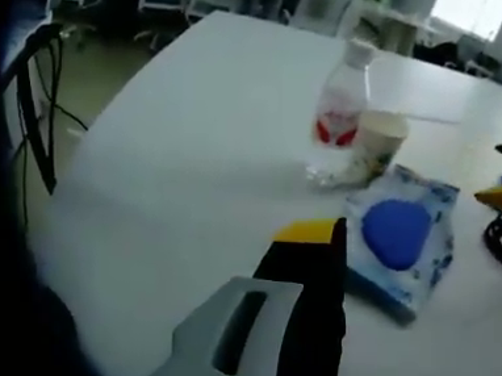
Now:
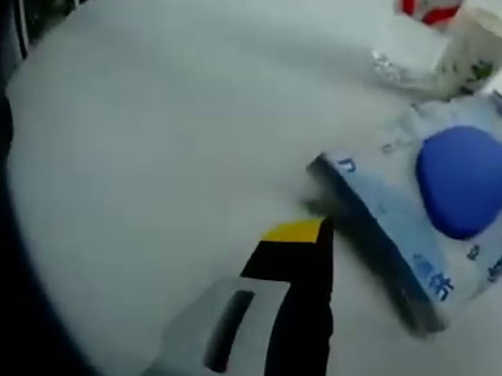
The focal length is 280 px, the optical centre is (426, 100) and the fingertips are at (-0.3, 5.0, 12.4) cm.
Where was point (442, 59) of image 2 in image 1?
[353, 158]
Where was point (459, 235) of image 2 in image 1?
[403, 267]
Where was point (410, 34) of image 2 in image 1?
[328, 152]
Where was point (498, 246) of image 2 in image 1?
[430, 266]
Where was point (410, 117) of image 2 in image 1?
[349, 208]
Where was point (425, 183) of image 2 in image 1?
[372, 244]
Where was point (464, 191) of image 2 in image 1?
[397, 240]
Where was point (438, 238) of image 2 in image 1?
[391, 272]
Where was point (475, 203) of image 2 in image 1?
[406, 245]
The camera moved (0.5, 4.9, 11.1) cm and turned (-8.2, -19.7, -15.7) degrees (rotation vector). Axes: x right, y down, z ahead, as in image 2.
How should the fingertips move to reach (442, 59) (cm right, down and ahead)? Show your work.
Same point in image 1: (353, 158)
Lens distortion: small
Corrected for the turn = (353, 158) rotated by (8.2, 19.7, 15.7) degrees = (443, 108)
Parallax in y = 108 - 59 = 49 px
Pixels from centre = 108 - 100 = 8 px
Depth = (focal length × move down - pixels from centre × move ahead) / parallax = (280 × 4.9 - 8 × 11.1) / 49 = (1372 - 88.8) / 49 = 1283.2 / 49 = 26.2 cm
Right of the camera = (x - centre x) × depth / focal length = (442 - 426) × 26.2 / 280 = 1.5 cm
Down from the camera = (y - centre y) × depth / focal length = (59 - 100) × 26.2 / 280 = -3.8 cm
Offset = (right, down, depth) - fingertips = (1.5, -3.8, 26.2) - (-0.3, 5.0, 12.4) = (1.8, -8.8, 13.8) cm
Would closing now pinch that exact spot? no
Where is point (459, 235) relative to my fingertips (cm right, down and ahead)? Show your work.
Same point in image 1: (403, 267)
Lens distortion: too large to triangulate
Estimated depth ≈ 14.9 cm
Right of the camera ≈ 1.9 cm
Down from the camera ≈ 7.9 cm
Offset = (right, down, depth) - fingertips = (1.9, 7.9, 14.9) - (-0.3, 5.0, 12.4) = (2.2, 2.9, 2.5) cm
Would closing now pinch that exact spot? no
